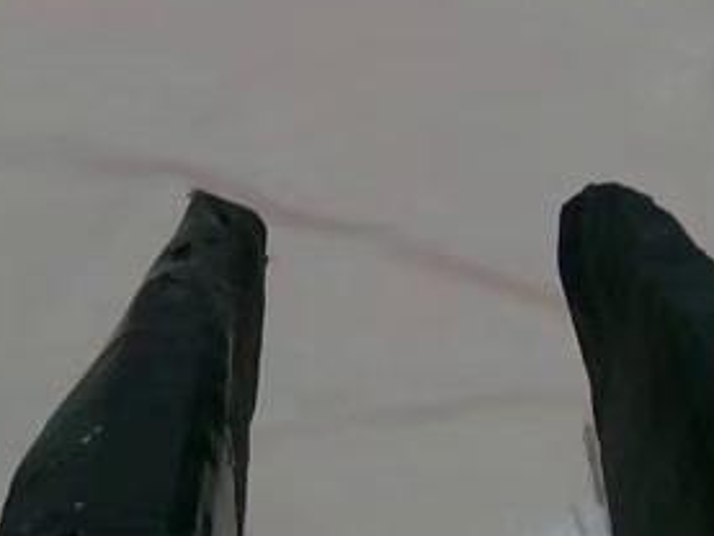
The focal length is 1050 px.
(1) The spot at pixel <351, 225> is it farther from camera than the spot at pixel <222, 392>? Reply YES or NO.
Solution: YES.
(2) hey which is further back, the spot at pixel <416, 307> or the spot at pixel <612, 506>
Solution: The more distant is the spot at pixel <416, 307>.
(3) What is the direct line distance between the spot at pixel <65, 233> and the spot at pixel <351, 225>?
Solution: Roughly 14.6 centimetres.
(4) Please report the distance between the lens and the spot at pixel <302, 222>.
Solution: Estimated at 53.1 centimetres.
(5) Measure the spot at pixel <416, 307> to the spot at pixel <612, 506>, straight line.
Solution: Around 40.5 centimetres, point to point.
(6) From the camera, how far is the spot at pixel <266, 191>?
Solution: Estimated at 54.4 centimetres.
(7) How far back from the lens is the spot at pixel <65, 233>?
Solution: It's about 53.3 centimetres away.
